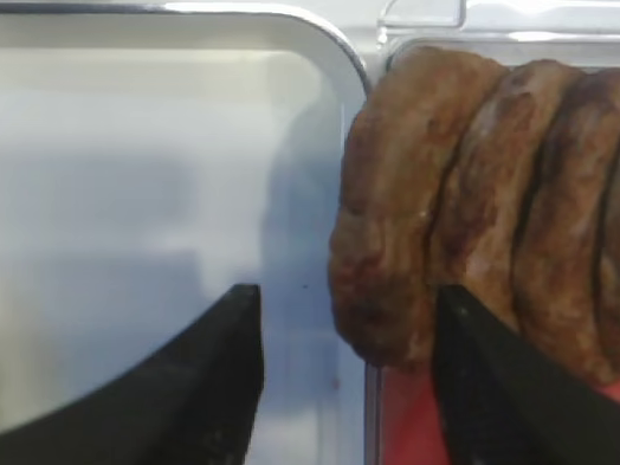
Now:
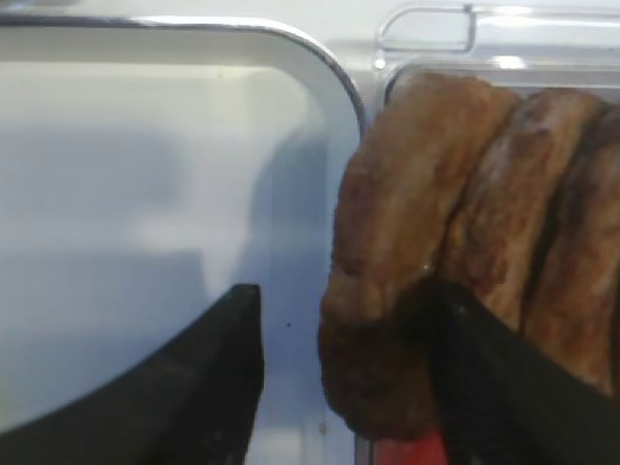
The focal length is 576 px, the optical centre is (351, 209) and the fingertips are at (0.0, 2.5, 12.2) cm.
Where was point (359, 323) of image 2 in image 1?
[362, 254]
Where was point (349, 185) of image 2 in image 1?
[354, 136]
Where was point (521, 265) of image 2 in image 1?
[510, 212]
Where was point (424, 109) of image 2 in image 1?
[418, 72]
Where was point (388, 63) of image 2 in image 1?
[390, 38]
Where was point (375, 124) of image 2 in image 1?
[377, 87]
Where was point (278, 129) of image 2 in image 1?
[295, 107]
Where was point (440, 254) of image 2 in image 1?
[437, 205]
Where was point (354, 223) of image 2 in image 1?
[357, 168]
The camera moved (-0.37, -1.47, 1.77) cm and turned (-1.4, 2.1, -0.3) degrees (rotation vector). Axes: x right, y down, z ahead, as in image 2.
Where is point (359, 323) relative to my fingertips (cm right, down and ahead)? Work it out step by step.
Match in image 1: (362, 254)
Lens distortion: small
Without the rotation = (362, 254) rotated by (1.4, -2.1, 0.3) degrees = (341, 240)
Disparity in y = 240 − 323 = -83 px
Pixels from centre = 240 − 209 = 31 px
Depth = (focal length × move down − pixels from centre × move ahead) ÷ disparity = (576 × (-1.47) − 31 × 1.77) ÷ (-83) = (-846.72 − 54.87) ÷ (-83) = -901.59 ÷ (-83) = 10.9 cm
Right of the camera = (x − centre x) × depth ÷ focal length = (359 − 351) × 10.9 ÷ 576 = 0.2 cm
Down from the camera = (y − centre y) × depth ÷ focal length = (323 − 209) × 10.9 ÷ 576 = 2.2 cm
From the fingertips = (right, down, depth) − fingertips = (0.2, 2.2, 10.9) − (0.0, 2.5, 12.2) = (0.2, -0.3, -1.3) cm
Between the fingers? yes
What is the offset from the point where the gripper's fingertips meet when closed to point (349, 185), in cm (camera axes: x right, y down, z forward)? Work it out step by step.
Match in image 1: (354, 136)
Lens distortion: small
Without the rotation = (354, 136) rotated by (1.4, -2.1, 0.3) degrees = (333, 122)
Disparity in y = 122 − 185 = -63 px
Pixels from centre = 122 − 209 = -87 px
Depth = (focal length × move down − pixels from centre × move ahead) ÷ disparity = (576 × (-1.47) − (-87) × 1.77) ÷ (-63) = (-846.72 − (-153.99)) ÷ (-63) = -692.73 ÷ (-63) = 11.0 cm
Right of the camera = (x − centre x) × depth ÷ focal length = (349 − 351) × 11.0 ÷ 576 = 0.0 cm
Down from the camera = (y − centre y) × depth ÷ focal length = (185 − 209) × 11.0 ÷ 576 = -0.5 cm
From the fingertips = (right, down, depth) − fingertips = (0.0, -0.5, 11.0) − (0.0, 2.5, 12.2) = (0.0, -3.0, -1.2) cm
Between the fingers? no
